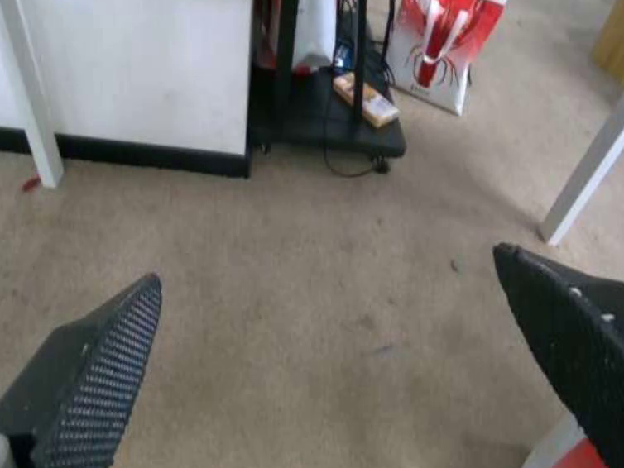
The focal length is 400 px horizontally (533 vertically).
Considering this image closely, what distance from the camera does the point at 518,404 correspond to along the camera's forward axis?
2.462 feet

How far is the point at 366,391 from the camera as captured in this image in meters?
0.705

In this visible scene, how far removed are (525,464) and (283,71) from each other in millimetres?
768

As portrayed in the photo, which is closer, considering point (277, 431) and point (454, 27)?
point (277, 431)

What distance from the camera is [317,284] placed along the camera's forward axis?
0.823 meters

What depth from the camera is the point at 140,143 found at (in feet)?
2.960

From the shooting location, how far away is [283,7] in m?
0.885

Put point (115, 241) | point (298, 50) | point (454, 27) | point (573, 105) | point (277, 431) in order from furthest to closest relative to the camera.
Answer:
point (573, 105)
point (454, 27)
point (298, 50)
point (115, 241)
point (277, 431)

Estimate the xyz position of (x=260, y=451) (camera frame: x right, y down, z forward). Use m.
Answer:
(-0.080, 0.253, 0.612)

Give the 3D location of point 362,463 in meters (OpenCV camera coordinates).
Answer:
(0.080, 0.272, 0.631)

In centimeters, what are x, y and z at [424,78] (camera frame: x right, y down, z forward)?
(36.0, -37.2, 130.9)

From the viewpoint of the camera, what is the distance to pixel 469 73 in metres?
1.540

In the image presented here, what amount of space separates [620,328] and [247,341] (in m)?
0.676

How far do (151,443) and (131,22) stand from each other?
22.96 inches

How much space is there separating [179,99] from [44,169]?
305mm

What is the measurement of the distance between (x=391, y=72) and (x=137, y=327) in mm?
1341

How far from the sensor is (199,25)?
77.4 cm

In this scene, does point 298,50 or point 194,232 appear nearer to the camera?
point 194,232

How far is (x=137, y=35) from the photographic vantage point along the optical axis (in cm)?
77.5

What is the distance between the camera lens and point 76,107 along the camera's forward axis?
844 mm

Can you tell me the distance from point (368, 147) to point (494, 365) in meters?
0.476

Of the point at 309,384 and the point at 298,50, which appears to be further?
the point at 298,50

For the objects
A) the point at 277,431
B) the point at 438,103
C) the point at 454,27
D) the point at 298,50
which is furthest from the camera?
the point at 438,103
